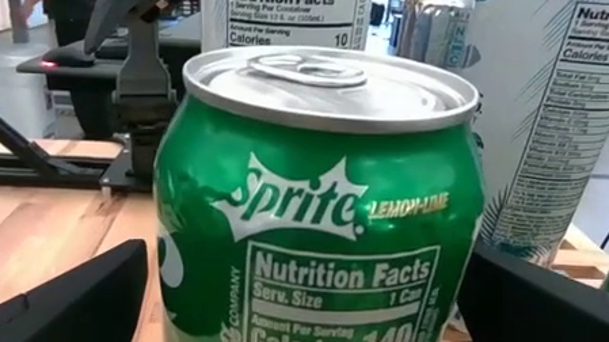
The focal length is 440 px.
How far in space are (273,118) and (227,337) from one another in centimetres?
4.1

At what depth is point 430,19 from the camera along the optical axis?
225 mm

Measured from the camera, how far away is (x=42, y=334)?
6.1 centimetres

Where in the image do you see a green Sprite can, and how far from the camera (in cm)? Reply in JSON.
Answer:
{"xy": [319, 231], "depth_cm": 6.8}

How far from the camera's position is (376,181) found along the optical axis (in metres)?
0.069

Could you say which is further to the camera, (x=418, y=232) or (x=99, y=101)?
(x=99, y=101)

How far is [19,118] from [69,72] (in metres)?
1.914

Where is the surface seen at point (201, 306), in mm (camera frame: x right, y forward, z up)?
(-19, 79, -25)

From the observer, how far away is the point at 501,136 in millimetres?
168

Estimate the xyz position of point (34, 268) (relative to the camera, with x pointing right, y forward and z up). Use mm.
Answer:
(-296, 451, -107)

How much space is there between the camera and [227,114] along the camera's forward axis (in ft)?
0.236

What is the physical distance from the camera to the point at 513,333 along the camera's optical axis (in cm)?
8.8

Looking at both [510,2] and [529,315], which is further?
[510,2]

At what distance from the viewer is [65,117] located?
309.0cm

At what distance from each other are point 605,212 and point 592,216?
0.443ft

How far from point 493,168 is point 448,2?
9.7 cm

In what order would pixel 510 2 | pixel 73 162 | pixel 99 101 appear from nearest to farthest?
pixel 510 2 → pixel 73 162 → pixel 99 101

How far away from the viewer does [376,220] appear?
68 mm
